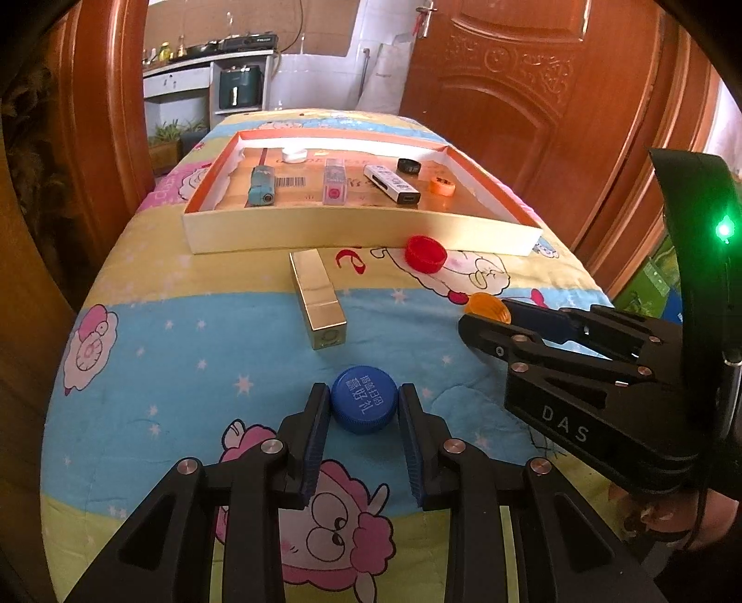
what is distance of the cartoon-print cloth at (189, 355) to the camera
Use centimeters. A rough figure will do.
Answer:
About 13 cm
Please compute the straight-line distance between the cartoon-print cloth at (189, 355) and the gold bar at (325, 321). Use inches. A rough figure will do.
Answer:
About 3 in
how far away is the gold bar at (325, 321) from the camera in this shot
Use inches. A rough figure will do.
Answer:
About 5 in
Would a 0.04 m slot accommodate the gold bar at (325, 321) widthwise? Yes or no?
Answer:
Yes
